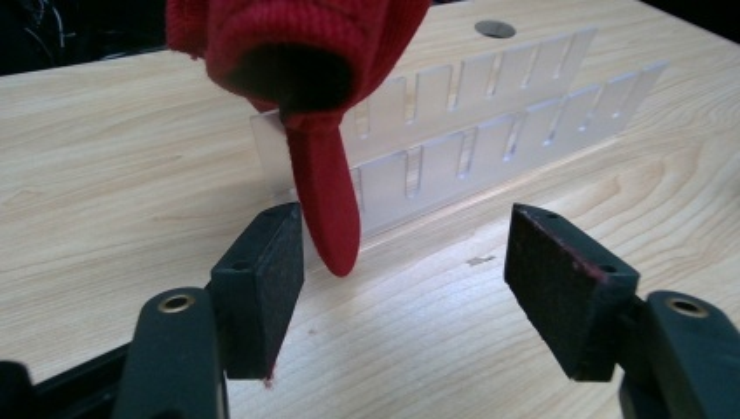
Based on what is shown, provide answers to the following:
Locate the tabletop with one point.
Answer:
[112,164]

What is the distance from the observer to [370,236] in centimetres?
28.5

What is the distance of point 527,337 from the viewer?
235 millimetres

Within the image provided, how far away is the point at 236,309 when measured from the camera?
75mm

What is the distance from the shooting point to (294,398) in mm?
216

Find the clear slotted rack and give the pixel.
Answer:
(487,112)
